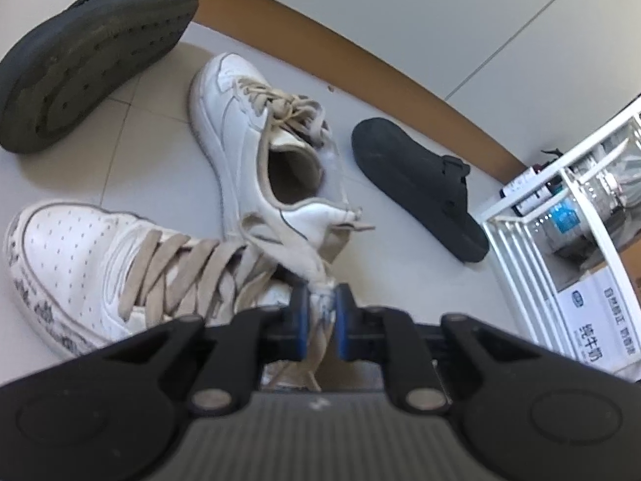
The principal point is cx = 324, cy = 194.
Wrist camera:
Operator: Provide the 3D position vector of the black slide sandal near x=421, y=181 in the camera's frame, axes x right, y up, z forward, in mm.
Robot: (148, 32, 492)
